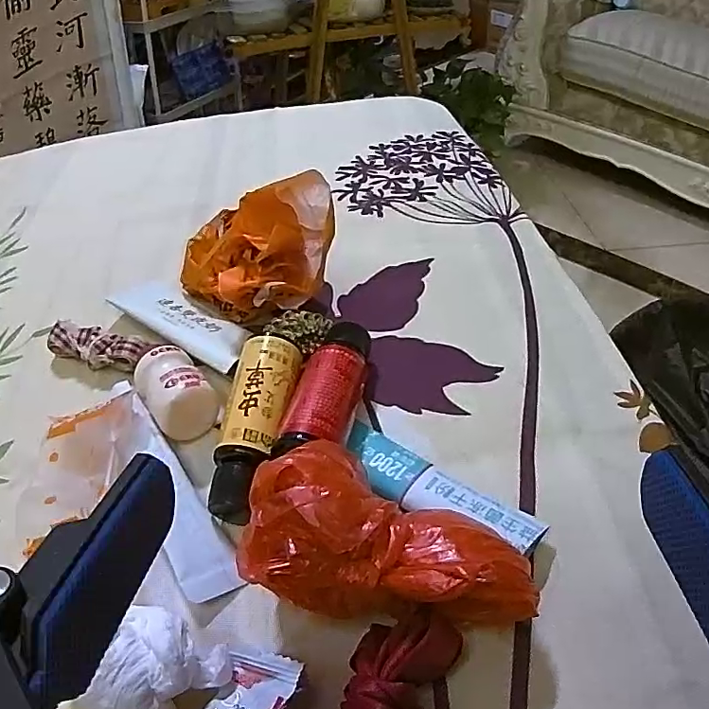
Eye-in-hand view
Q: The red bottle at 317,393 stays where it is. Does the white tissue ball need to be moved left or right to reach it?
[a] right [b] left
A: [a]
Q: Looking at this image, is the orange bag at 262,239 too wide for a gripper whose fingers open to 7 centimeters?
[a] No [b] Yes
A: [a]
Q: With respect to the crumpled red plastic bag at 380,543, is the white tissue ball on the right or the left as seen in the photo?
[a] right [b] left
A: [b]
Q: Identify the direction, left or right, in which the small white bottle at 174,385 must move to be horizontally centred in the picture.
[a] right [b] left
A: [a]
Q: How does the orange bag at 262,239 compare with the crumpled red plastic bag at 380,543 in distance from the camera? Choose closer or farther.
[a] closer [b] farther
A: [b]
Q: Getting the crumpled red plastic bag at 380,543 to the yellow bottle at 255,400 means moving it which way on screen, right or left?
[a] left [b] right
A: [a]
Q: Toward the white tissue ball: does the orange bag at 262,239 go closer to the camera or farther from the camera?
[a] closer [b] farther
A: [a]
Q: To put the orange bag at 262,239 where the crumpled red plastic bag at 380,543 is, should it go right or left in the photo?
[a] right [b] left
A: [a]
